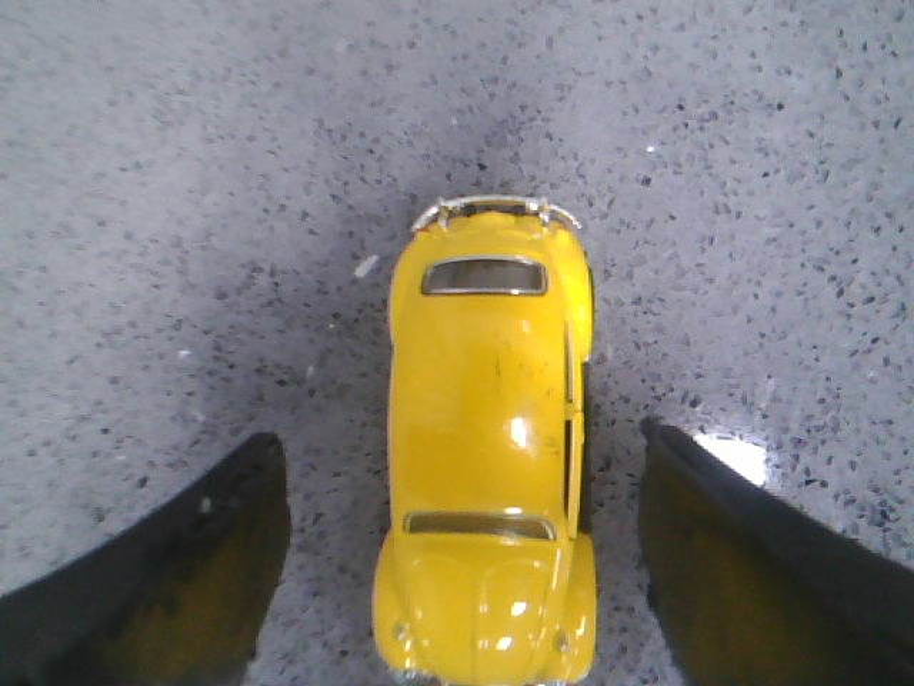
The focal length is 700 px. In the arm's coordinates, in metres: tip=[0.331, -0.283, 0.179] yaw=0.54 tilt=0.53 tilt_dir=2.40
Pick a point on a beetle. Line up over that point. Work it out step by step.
Beetle: pixel (483, 599)
Spot straight below the gripper: (458, 512)
Offset right in the picture ≈ 0.004 m
Offset up in the picture ≈ -0.015 m
Picture right, in the arm's axes = (cos(yaw), sin(yaw)) = (cos(0.54), sin(0.54)) = (0.858, 0.514)
Picture up, in the arm's axes = (-sin(yaw), cos(yaw)) = (-0.514, 0.858)
Move = offset right · picture right + offset up · picture up = 0.004 · (0.858, 0.514) + (-0.015) · (-0.514, 0.858) = (0.011, -0.011) m
New position = tip + move = (0.331, -0.283) + (0.011, -0.011) = (0.342, -0.294) m
Distance to move = √(0.011² + (-0.011)²) = 0.016 m
Lined up to begin with (within 0.02 m)? 0.016 < 0.02, so yes
